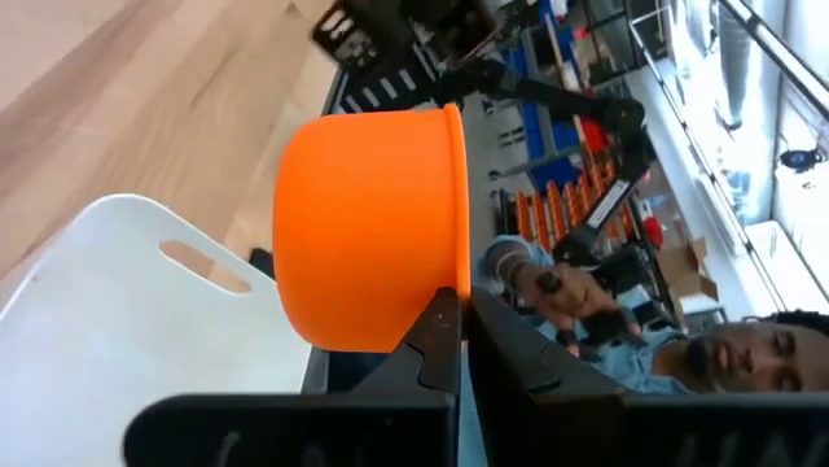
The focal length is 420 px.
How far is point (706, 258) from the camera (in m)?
2.877
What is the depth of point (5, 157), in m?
0.214
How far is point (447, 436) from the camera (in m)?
0.035
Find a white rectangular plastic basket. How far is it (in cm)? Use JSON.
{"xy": [118, 305], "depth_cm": 24.2}
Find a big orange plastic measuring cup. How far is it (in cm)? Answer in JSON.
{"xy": [369, 226], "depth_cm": 10.7}
